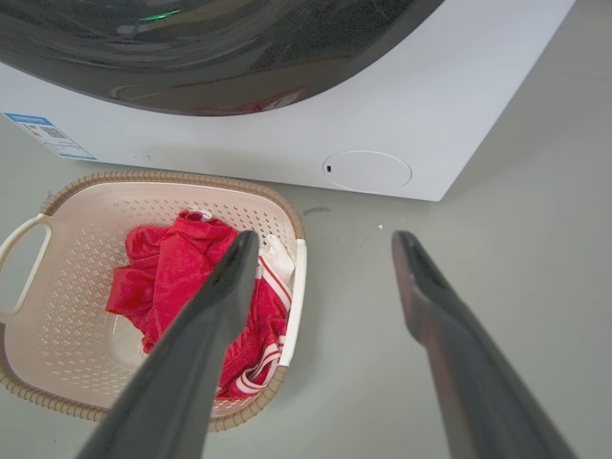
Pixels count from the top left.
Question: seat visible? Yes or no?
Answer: No.

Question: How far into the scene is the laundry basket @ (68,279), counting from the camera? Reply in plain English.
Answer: Measured from the camera, the laundry basket @ (68,279) is 16.4 inches away.

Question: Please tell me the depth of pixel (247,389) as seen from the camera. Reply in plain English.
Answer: Looking through the camera, pixel (247,389) is about 14.2 inches away.

